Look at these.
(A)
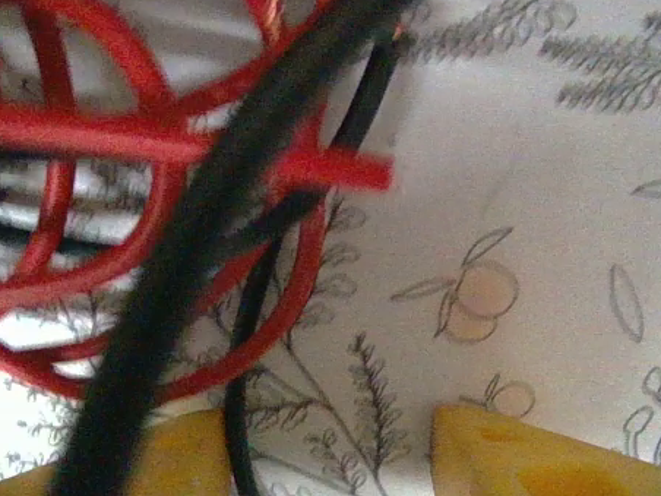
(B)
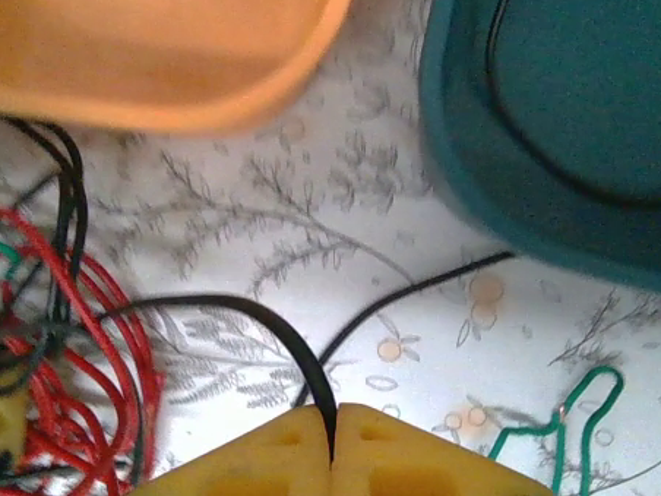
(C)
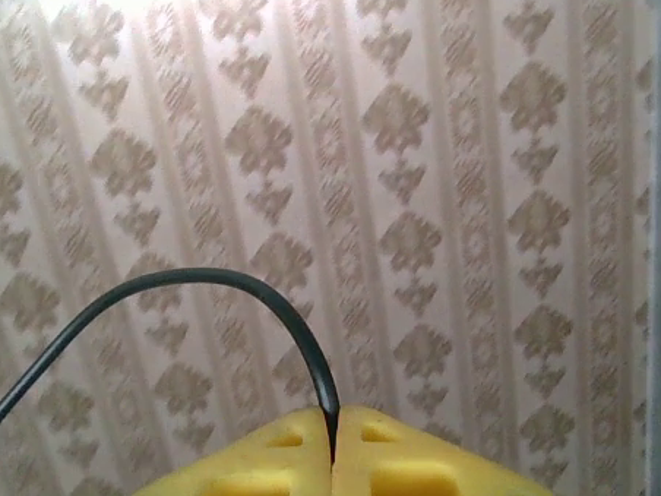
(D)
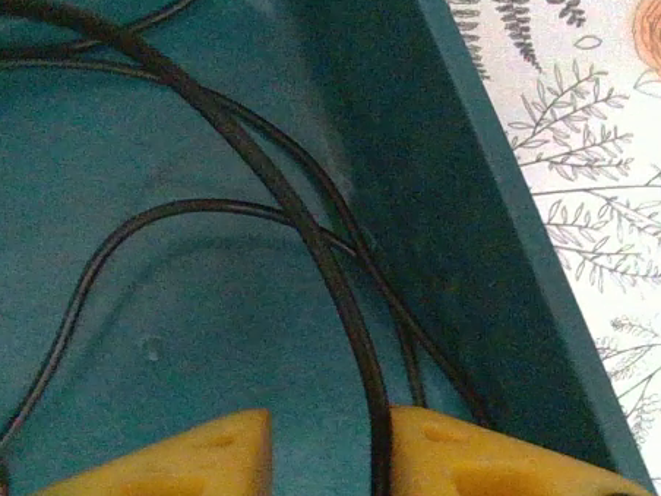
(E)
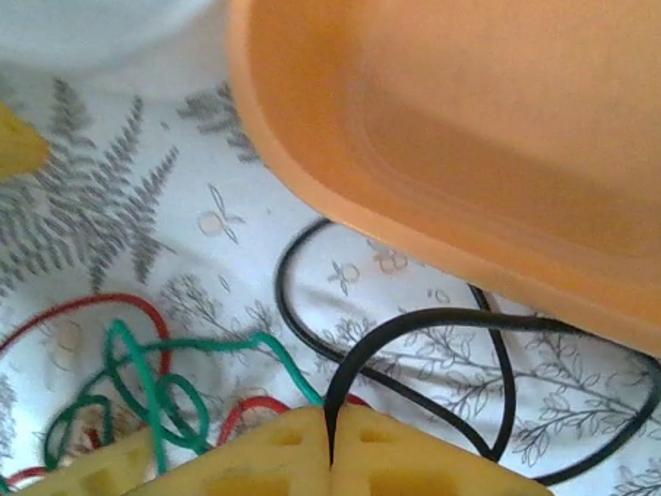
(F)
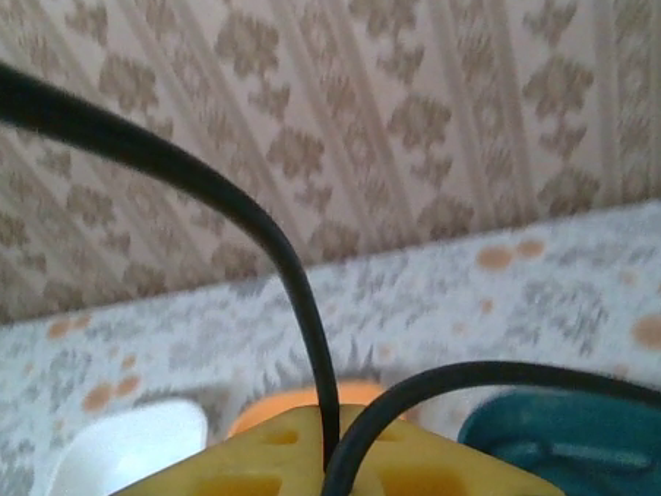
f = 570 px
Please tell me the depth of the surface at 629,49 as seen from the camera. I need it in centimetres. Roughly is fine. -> Depth: 53 centimeters.
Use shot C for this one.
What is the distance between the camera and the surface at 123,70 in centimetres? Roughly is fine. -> 55 centimeters from the camera.
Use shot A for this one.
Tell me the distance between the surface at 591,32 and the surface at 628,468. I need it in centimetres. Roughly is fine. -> 5 centimeters or so.
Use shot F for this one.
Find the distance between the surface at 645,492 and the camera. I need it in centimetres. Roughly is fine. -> 43 centimeters, roughly.
